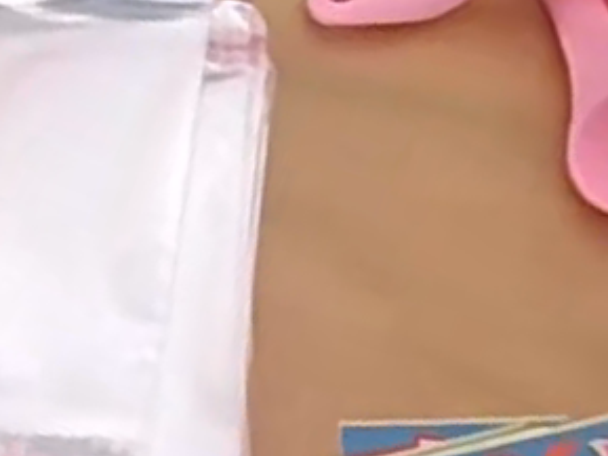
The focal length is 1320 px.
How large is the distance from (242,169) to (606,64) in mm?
105

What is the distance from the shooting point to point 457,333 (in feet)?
1.158

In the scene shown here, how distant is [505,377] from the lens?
34.9 cm

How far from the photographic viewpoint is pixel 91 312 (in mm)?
336

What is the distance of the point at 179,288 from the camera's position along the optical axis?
0.340 metres

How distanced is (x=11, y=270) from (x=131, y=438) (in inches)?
2.19

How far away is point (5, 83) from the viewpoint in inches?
14.03

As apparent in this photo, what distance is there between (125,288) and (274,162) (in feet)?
0.189

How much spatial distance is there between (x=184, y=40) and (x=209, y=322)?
0.081 metres

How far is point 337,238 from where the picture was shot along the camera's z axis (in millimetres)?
359

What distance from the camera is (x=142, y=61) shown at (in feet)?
1.190

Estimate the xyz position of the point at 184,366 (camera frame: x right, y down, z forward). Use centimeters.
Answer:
(-3.0, 3.5, 33.2)

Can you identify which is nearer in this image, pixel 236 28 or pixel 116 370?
pixel 116 370

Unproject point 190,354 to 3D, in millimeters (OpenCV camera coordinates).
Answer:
(-29, 32, 333)

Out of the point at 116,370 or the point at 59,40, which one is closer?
the point at 116,370

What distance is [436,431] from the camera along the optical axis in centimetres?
34.1

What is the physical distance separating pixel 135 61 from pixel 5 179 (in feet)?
0.160

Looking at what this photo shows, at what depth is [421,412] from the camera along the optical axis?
0.343 m

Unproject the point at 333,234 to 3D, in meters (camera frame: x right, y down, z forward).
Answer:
(0.008, 0.002, 0.360)

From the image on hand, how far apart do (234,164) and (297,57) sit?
0.045m
